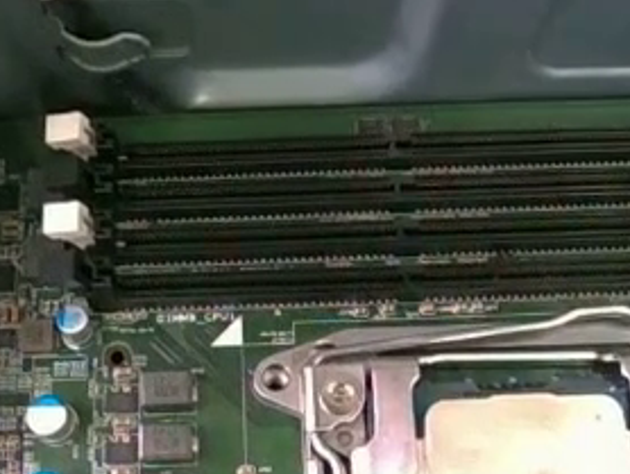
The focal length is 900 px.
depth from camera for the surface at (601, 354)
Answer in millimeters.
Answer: 183 millimeters.
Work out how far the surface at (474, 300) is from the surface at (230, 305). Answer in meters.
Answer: 0.050 meters.
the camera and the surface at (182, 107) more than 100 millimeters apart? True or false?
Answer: True.
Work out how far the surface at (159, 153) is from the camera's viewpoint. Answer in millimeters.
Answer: 196 millimeters.
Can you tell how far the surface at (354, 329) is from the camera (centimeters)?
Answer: 18.4 centimeters.
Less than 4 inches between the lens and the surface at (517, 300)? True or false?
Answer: False.
